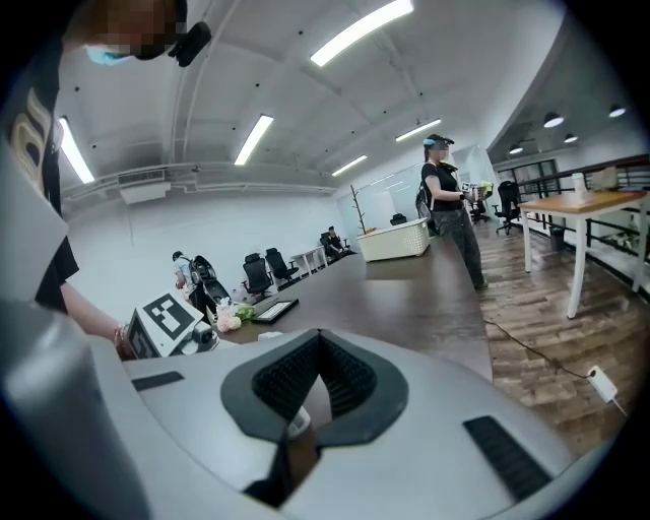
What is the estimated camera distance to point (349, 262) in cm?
98.9

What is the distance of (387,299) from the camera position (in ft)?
1.248

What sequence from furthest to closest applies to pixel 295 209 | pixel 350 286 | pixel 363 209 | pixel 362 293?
pixel 363 209
pixel 295 209
pixel 350 286
pixel 362 293

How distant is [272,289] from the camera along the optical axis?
12.330 feet

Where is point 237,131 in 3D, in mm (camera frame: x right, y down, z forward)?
(-1855, -2687, 2478)

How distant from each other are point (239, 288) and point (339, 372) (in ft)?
12.292

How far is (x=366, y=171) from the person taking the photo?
5081 millimetres

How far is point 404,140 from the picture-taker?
3.907 m

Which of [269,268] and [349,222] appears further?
[349,222]

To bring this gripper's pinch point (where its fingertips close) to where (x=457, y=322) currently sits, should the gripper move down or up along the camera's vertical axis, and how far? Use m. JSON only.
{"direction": "down", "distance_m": 0.059}

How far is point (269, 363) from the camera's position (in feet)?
0.205

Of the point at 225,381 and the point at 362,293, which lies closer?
the point at 225,381

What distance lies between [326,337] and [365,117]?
4.936 metres

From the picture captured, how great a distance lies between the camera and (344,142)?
4.158 meters

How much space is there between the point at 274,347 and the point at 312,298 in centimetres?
50.0

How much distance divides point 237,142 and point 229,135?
12.09 inches

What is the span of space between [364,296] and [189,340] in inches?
16.65

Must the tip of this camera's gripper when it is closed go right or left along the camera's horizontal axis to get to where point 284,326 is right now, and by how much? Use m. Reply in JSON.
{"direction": "left", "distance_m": 0.103}

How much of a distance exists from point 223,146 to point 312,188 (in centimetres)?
306.3

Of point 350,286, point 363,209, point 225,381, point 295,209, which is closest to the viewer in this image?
point 225,381

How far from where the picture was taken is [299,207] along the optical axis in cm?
495.2

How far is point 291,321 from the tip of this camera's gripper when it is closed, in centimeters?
35.6

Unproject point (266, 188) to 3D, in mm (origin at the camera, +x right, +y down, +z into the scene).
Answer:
(-1632, -1958, 4017)

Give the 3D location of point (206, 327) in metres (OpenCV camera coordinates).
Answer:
(-0.153, 0.092, 0.162)

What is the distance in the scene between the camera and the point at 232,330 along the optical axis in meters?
0.456

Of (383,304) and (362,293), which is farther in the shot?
(362,293)

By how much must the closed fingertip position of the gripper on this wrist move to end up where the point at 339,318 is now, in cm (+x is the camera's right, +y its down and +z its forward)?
(4.6, 10.0, 26.0)
